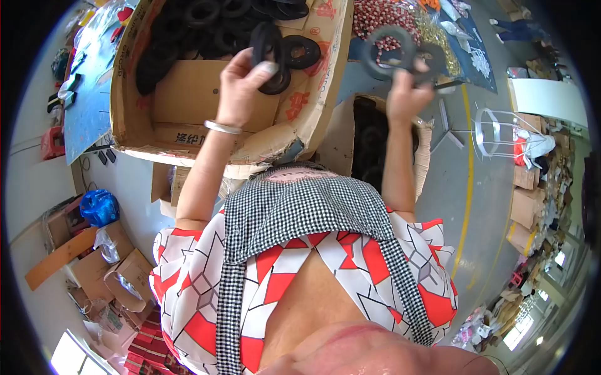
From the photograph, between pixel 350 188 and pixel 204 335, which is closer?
pixel 204 335

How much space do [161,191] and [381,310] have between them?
133.6 cm

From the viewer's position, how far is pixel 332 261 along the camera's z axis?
0.193 m

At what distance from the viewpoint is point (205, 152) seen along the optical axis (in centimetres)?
26.9

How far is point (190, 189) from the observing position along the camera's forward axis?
28.9cm

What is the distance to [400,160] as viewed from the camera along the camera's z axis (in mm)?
305

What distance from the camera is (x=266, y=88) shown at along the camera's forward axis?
47.9 centimetres

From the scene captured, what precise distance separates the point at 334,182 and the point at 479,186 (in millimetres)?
2358

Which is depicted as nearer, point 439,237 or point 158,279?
point 158,279

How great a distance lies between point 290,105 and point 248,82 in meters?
0.384

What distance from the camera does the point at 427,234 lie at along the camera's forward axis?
262mm

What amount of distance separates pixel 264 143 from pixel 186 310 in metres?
0.399

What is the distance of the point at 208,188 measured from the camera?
29.3cm

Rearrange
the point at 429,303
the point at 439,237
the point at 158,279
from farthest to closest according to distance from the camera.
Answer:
1. the point at 439,237
2. the point at 158,279
3. the point at 429,303

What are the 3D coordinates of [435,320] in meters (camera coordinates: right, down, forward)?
(0.148, 0.133, 0.145)

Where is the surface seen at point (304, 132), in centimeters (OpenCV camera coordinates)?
(0.6, -15.4, 41.5)

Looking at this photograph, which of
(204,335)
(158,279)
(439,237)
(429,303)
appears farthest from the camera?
(439,237)

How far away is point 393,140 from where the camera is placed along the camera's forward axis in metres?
0.298

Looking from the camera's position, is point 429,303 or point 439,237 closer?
point 429,303

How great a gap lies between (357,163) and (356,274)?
650 millimetres

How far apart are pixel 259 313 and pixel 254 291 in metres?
0.024

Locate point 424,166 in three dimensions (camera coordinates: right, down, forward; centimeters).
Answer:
(51.2, -14.4, 68.6)

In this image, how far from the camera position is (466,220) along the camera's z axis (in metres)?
1.627
